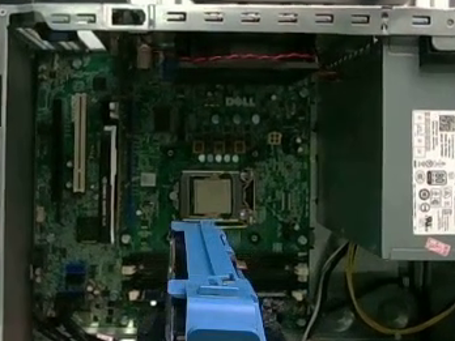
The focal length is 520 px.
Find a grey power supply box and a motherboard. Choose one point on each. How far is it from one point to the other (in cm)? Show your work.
Grey power supply box: pixel (419, 146), depth ≈ 32.1 cm
Motherboard: pixel (154, 140), depth ≈ 45.9 cm
Difference in the image plane ≈ 17.0 cm
Depth difference = 45.9 − 32.1 = 13.8 cm
Total distance = √(difference in the image plane² + depth difference²) = √(17.0² + 13.8²) = 21.9 cm
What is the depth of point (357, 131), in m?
0.368
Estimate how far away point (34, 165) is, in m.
0.459
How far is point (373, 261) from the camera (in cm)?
46.9
